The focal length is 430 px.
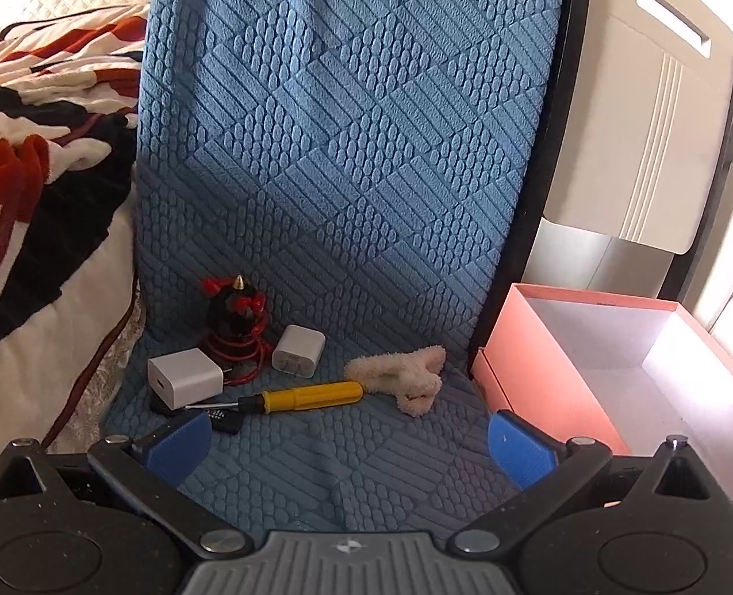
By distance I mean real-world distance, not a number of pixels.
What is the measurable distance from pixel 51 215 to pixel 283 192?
0.20m

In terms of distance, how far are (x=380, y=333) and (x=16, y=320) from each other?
0.34 meters

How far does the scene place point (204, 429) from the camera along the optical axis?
0.12 metres

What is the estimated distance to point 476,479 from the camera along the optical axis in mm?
344

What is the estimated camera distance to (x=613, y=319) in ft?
1.45

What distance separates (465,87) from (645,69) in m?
0.22

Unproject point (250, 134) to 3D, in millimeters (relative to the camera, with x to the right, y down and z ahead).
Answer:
(-96, -138, 336)

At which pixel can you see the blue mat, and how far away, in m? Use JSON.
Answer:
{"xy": [352, 181], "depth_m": 0.368}

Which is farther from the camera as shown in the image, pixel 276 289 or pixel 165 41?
pixel 276 289

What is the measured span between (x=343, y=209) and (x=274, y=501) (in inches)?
9.96

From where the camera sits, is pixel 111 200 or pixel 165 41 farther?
pixel 111 200

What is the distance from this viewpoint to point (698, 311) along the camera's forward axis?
562 mm

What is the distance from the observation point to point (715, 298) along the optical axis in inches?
20.66

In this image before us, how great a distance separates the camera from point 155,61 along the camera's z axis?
0.28m

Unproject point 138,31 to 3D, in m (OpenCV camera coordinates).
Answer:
(-0.459, -0.553, 0.661)

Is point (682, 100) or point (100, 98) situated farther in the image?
point (100, 98)

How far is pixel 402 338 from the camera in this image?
1.492 feet

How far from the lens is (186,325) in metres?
0.40
